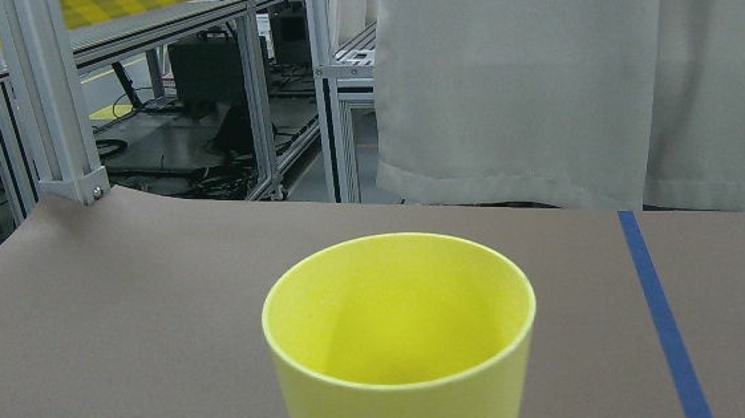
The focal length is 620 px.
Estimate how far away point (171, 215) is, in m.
0.466
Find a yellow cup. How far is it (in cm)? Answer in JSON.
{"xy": [399, 333], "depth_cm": 21.8}
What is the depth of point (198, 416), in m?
0.275
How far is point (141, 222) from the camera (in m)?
0.459
